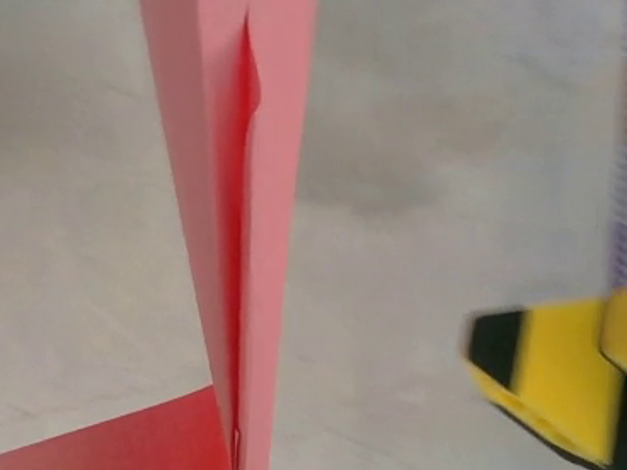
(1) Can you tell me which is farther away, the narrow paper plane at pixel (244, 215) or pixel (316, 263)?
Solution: Pixel (316, 263).
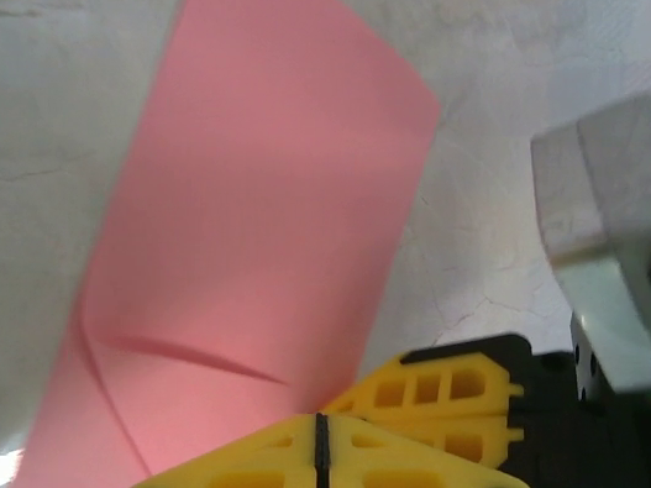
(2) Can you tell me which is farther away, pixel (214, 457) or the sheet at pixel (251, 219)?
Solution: The sheet at pixel (251, 219).
